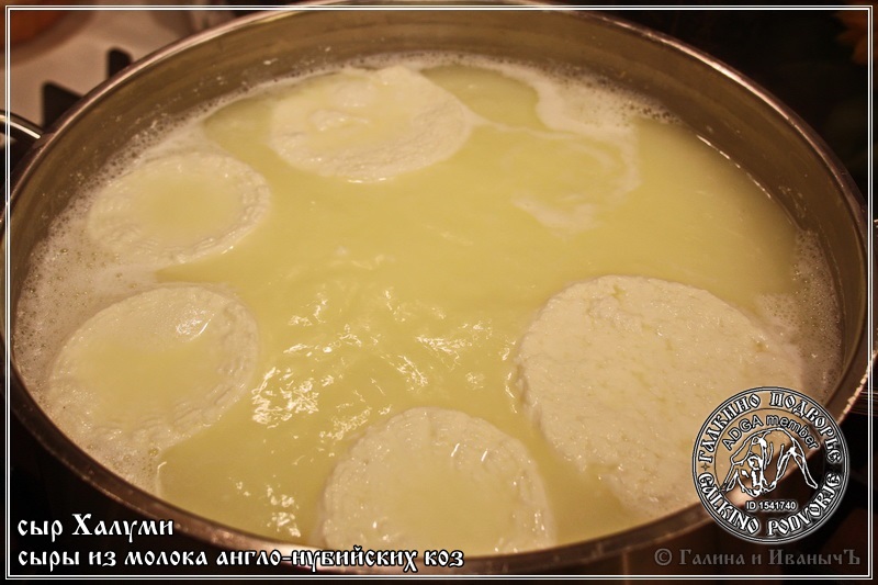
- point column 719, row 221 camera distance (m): 0.461
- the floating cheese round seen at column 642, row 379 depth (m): 0.382
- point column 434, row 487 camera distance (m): 0.348
